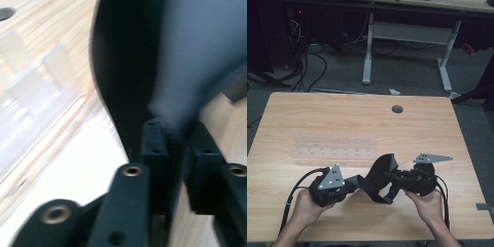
camera distance: the spot at (28, 15) less than the spot at (101, 117)?
[A] No
[B] Yes
Answer: A
For this image, determine the depth of the spot at (118, 161).
[A] 20 centimeters
[B] 96 centimeters
[C] 9 centimeters
[D] 44 centimeters
Answer: A
If you measured straight from the spot at (111, 157) to the spot at (86, 78) with a ruler, what would you get?
[A] 12 centimeters
[B] 8 centimeters
Answer: A
does the spot at (35, 73) exceed 50 centimeters in distance from the camera
[A] No
[B] Yes
Answer: A
how far away is the spot at (111, 157) from the camera in this shot
[A] 21 centimeters
[B] 82 centimeters
[C] 33 centimeters
[D] 52 centimeters
Answer: A
how far is the spot at (118, 161) from the spot at (35, 73) in real life
[A] 10 centimeters
[B] 7 centimeters
Answer: A
